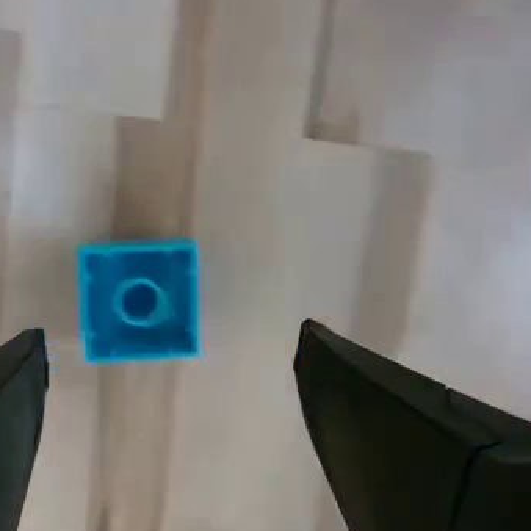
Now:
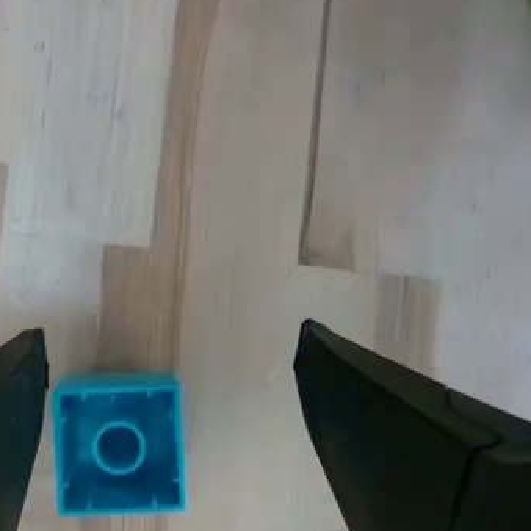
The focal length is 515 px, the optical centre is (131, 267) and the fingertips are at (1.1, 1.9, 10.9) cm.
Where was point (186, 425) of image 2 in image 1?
[201, 282]
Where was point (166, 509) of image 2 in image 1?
[181, 355]
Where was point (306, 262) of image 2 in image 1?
[311, 135]
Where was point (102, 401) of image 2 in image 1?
[123, 260]
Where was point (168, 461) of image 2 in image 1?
[183, 312]
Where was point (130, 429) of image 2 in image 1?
[150, 286]
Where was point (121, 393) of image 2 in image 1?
[141, 253]
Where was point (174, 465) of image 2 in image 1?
[189, 316]
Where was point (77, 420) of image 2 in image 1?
[101, 278]
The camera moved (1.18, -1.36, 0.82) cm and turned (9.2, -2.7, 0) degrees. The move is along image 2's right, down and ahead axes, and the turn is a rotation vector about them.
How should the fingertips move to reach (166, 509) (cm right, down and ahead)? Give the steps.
Same point in image 1: (181, 355)
Lens distortion: small
Corrected for the turn = (181, 355) rotated by (-9.2, 2.7, 0) degrees = (208, 444)
Disparity in y = 444 - 509 = -65 px
Pixels from centre = 444 - 267 = 177 px
Depth = (focal length × move down - pixels from centre × move ahead) / disparity = (515 × (-1.36) - 177 × 0.82) / (-65) = (-700.4 - 145.14) / (-65) = -845.54 / (-65) = 13.0 cm
Right of the camera = (x - centre x) × depth / focal length = (166 - 131) × 13.0 / 515 = 0.9 cm
Down from the camera = (y - centre y) × depth / focal length = (509 - 267) × 13.0 / 515 = 6.1 cm
Offset = (right, down, depth) - fingertips = (0.9, 6.1, 13.0) - (1.1, 1.9, 10.9) = (-0.2, 4.2, 2.1) cm
Between the fingers? no
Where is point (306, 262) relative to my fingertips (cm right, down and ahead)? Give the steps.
Same point in image 1: (311, 135)
Lens distortion: small
Corrected for the turn = (311, 135) rotated by (-9.2, 2.7, 0) degrees = (333, 219)
Disparity in y = 219 - 262 = -43 px
Pixels from centre = 219 - 267 = -48 px
Depth = (focal length × move down - pixels from centre × move ahead) / disparity = (515 × (-1.36) - (-48) × 0.82) / (-43) = (-700.4 - (-39.36)) / (-43) = -661.04 / (-43) = 15.4 cm
Right of the camera = (x - centre x) × depth / focal length = (306 - 131) × 15.4 / 515 = 5.2 cm
Down from the camera = (y - centre y) × depth / focal length = (262 - 267) × 15.4 / 515 = -0.1 cm
Offset = (right, down, depth) - fingertips = (5.2, -0.1, 15.4) - (1.1, 1.9, 10.9) = (4.1, -2.0, 4.5) cm
Between the fingers? no
